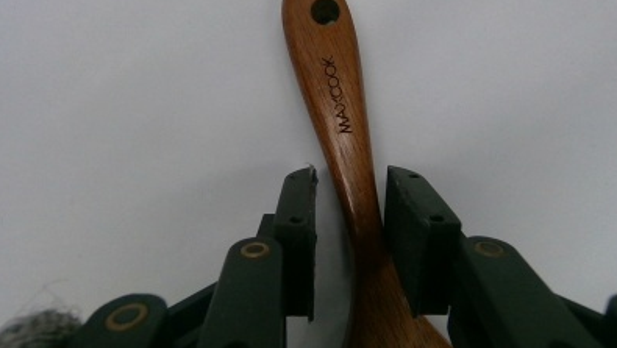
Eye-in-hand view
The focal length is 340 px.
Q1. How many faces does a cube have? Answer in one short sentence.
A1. A cube has six faces.

Q2. Depth reading at point (77, 89)?
A2. 12.0 cm

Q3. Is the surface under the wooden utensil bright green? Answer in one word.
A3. No

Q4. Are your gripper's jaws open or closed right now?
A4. Open, with a gap between them

Q5. Is distance camera to the brown wooden spoon near (350, 145) smaller than 6 cm? Reply YES or NO.
A5. NO

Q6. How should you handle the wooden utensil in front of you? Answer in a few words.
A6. Grip its handle firmly but gently

Q7. How far off is point (294, 35) from the brown wooden spoon near (350, 145)?
A7. 4.0 cm

